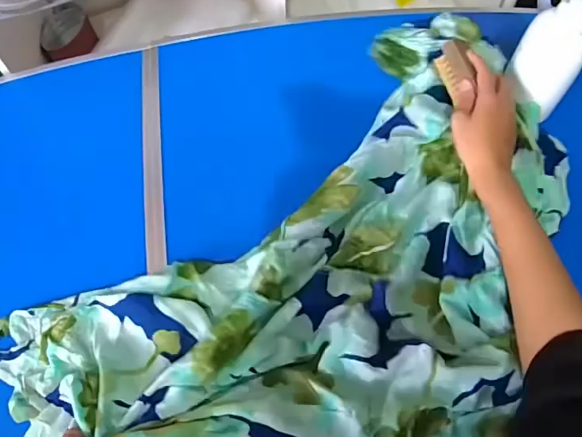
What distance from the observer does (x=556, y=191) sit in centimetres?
49.4

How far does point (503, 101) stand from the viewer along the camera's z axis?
1.493 ft

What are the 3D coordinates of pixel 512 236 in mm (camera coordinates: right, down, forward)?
(196, 14, 397)

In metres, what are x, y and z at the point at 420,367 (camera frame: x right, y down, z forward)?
(0.111, 0.123, 0.387)

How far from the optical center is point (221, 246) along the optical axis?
48.2 centimetres

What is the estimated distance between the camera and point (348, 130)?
52.2cm

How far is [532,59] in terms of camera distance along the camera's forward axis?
1.500 ft

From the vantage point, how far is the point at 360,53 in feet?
1.810

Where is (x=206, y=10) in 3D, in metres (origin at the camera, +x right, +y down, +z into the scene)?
(-0.149, -0.387, 0.838)

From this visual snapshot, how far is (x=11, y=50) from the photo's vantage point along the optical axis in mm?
704

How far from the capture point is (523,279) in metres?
0.371

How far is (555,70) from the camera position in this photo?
0.448 metres
